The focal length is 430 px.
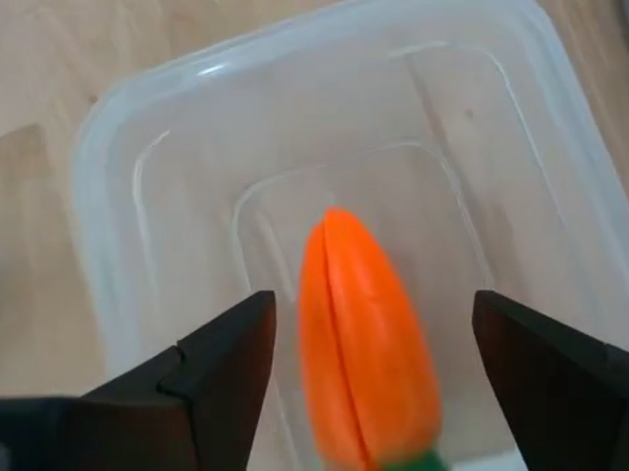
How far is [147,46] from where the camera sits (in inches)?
6.74

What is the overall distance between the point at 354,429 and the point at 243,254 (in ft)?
0.25

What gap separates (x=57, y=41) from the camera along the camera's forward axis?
177 mm

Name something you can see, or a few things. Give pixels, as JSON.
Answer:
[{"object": "clear tupperware", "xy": [142, 196]}]

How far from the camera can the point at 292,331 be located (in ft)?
0.49

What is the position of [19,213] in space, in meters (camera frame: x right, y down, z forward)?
(-0.115, -0.008, 0.172)

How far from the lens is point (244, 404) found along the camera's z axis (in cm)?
8.4

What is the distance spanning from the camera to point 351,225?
0.383 feet

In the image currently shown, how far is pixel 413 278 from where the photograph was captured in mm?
143

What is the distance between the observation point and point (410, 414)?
0.335 feet

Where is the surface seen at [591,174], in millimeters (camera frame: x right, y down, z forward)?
(95, -21, 139)

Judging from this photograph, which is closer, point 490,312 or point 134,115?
point 490,312

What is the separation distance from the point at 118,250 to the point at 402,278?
0.11 m

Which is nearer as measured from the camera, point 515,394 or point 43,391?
point 515,394

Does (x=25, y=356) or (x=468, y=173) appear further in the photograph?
(x=25, y=356)

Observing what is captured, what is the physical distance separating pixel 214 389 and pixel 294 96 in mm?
119

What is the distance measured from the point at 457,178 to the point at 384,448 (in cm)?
9.0

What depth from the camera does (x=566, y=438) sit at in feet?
0.23
